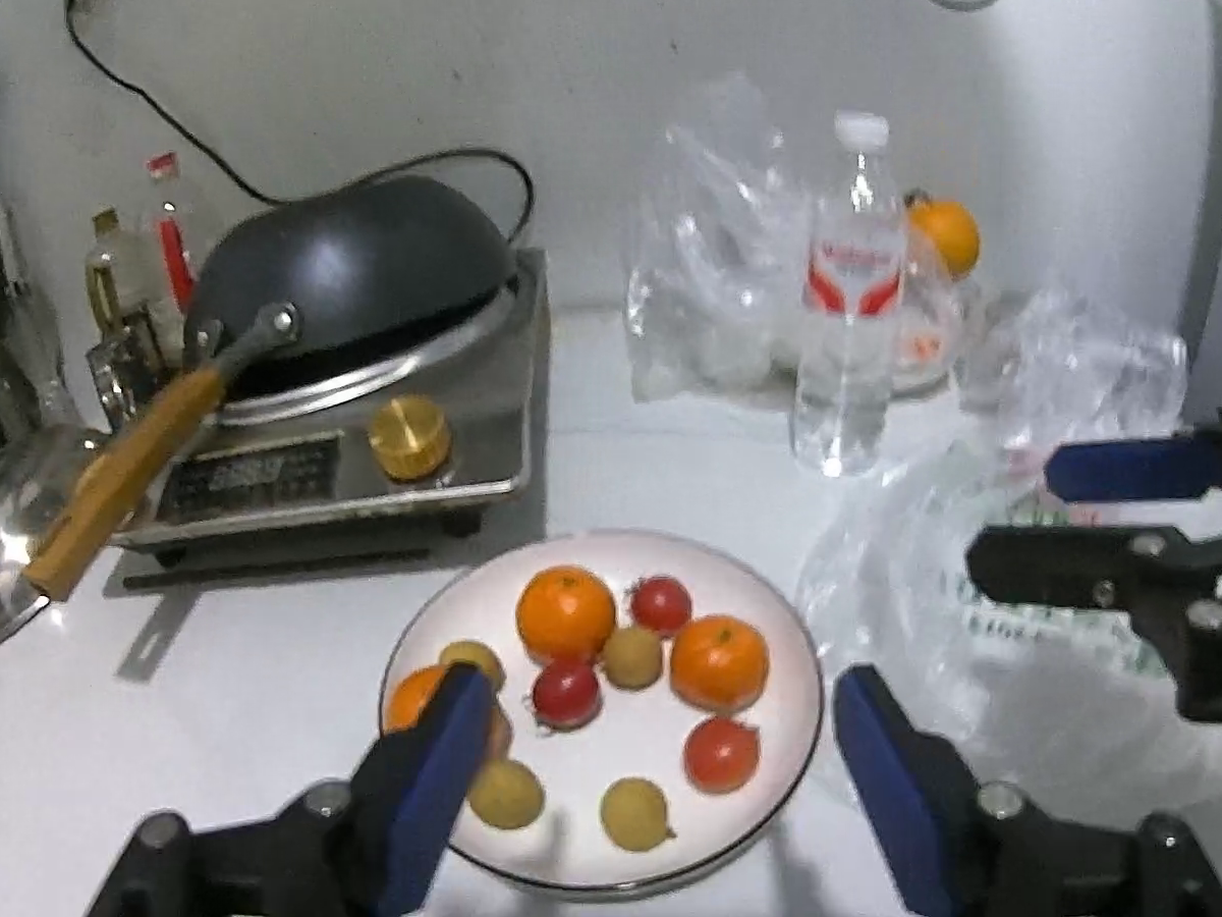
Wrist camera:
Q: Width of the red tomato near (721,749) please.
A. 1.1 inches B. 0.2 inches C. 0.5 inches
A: A
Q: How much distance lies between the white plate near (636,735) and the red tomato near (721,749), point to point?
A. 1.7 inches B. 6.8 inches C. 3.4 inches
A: A
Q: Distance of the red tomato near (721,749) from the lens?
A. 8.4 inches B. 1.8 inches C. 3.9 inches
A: A
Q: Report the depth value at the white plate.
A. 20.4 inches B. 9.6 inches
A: B
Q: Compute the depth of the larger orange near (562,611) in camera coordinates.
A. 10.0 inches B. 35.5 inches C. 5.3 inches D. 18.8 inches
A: A
